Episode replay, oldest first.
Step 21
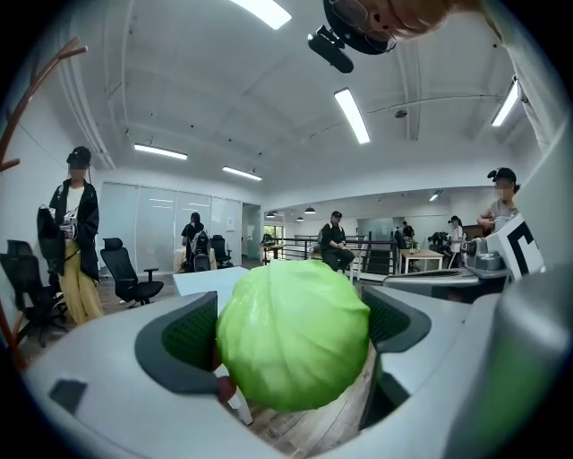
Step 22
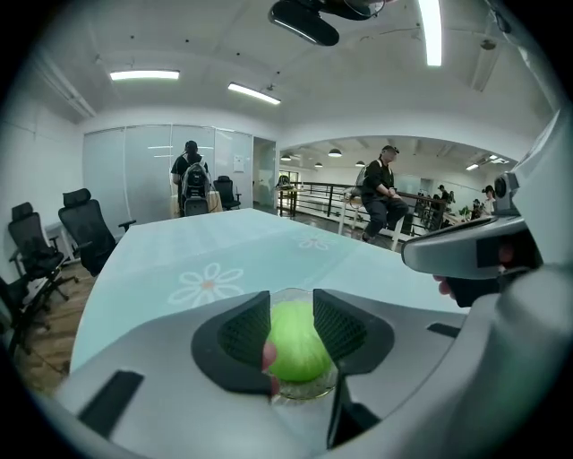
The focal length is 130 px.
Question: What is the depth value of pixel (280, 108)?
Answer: About 3.24 m

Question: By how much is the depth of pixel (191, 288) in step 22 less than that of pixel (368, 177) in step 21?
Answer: 2.57 m

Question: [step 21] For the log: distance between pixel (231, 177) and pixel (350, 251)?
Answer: About 4.00 m

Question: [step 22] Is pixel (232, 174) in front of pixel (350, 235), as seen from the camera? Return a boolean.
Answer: False

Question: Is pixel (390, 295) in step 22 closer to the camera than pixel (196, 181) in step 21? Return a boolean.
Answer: True

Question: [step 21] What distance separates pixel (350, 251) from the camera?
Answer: About 2.14 m

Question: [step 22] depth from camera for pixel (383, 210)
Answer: About 1.43 m

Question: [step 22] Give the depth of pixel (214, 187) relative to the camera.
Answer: About 2.83 m

